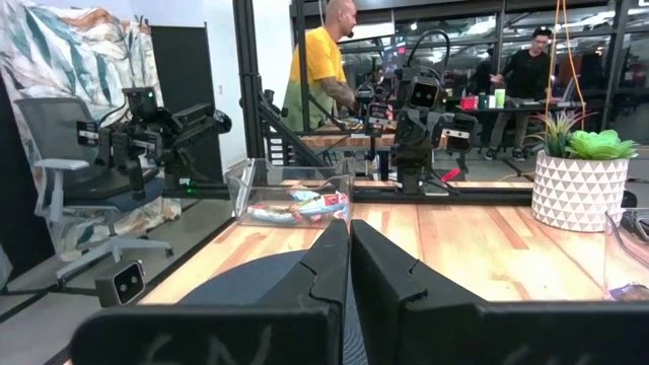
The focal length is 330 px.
From where this photo was taken, how far away is point column 395, row 263? (in mm)
Answer:
75 millimeters
Which is the more distant of point column 194, row 137 and point column 405, row 227?
Answer:
Point column 194, row 137
is point column 37, row 26 nearer to camera compared to point column 306, row 185
Answer:
No
Point column 46, row 213 vs point column 395, row 18: is the first one nearer the camera?
Answer:
Yes
Estimate the true distance between point column 37, row 26 and point column 395, row 263. (in mm)
Answer:
2989 millimeters
